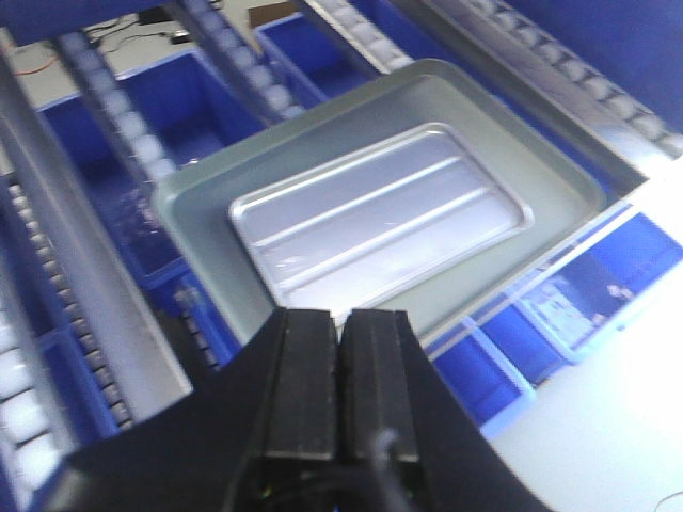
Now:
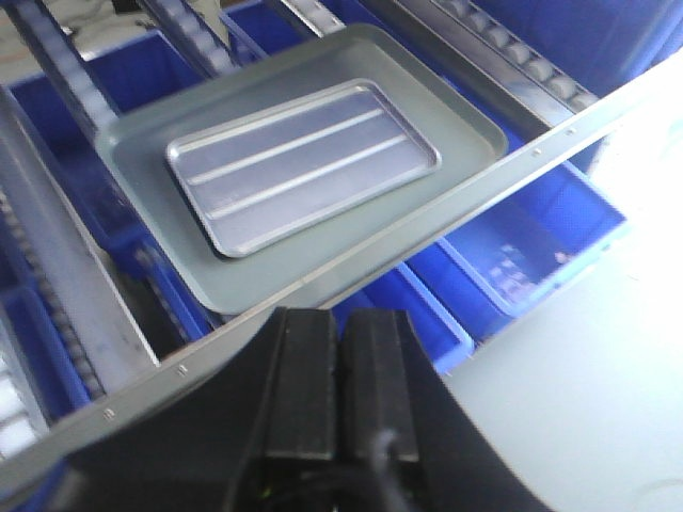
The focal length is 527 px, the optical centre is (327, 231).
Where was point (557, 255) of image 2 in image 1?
[610, 287]
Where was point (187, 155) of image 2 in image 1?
[252, 213]
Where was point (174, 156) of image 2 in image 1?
[238, 215]
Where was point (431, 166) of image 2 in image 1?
[521, 224]
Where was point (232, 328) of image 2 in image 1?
hidden
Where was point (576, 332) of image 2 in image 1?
[635, 372]
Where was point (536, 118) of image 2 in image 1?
[629, 167]
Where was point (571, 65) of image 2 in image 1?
[661, 105]
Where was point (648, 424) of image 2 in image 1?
out of view
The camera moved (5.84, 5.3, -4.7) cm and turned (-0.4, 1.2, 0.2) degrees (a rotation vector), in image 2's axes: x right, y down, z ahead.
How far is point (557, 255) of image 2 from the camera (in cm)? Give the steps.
In image 1: (610, 287)
Lens distortion: small
Corrected for the turn = (610, 287) rotated by (0.4, -1.2, -0.2) degrees = (596, 282)
Parallax in x = 596 - 557 = 39 px
Pixels from centre = 596 - 327 = 269 px
Depth = (focal length * move right - pixels from centre * move ahead) / parallax = (527 * 5.84 - 269 * (-4.7)) / 39 = (3077.68 - (-1264.3)) / 39 = 4341.98 / 39 = 111.3 cm
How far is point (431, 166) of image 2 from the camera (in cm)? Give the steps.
In image 1: (521, 224)
Lens distortion: small
Corrected for the turn = (521, 224) rotated by (0.4, -1.2, -0.2) degrees = (509, 220)
Parallax in x = 509 - 431 = 78 px
Pixels from centre = 509 - 327 = 182 px
Depth = (focal length * move right - pixels from centre * move ahead) / parallax = (527 * 5.84 - 182 * (-4.7)) / 78 = (3077.68 - (-855.4)) / 78 = 3933.08 / 78 = 50.4 cm
